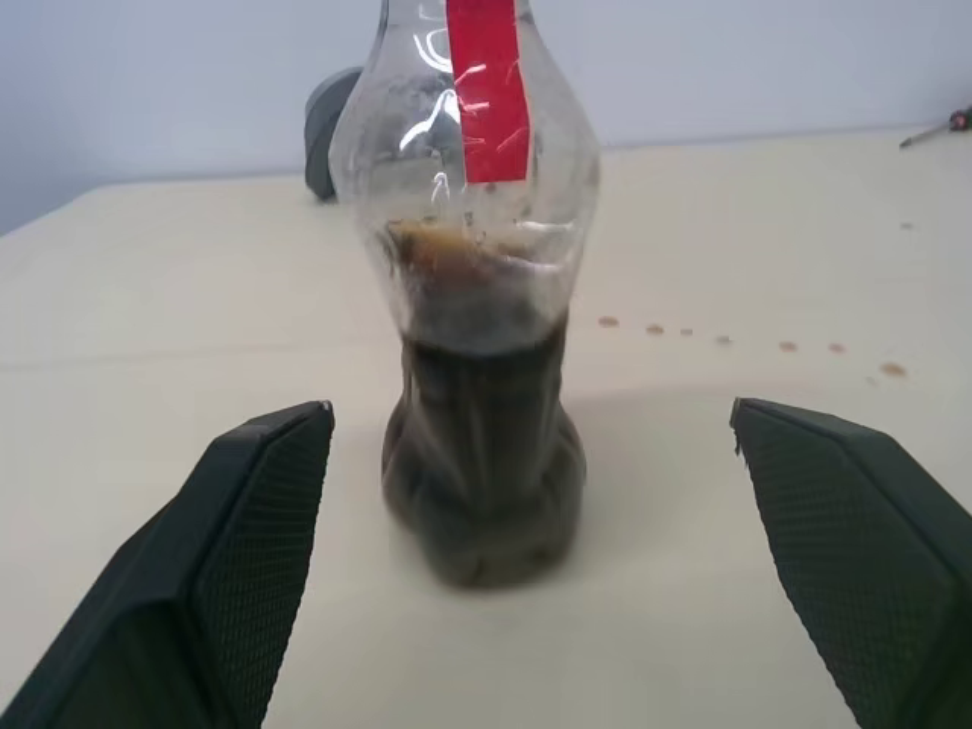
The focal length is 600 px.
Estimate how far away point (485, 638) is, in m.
0.144
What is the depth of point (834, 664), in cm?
7.4
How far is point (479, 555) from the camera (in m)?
0.152
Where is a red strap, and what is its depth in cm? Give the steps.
Pixel: (489, 70)
Edge pixels: (455, 93), (523, 86)
Size in pixels = √((523 - 455)² + (93 - 86)²) = 68 px
Physical size ≈ 1.2 cm
Depth = focal length · physical size / size in pixels = 600 · 1.2 / 68 = 10.6 cm
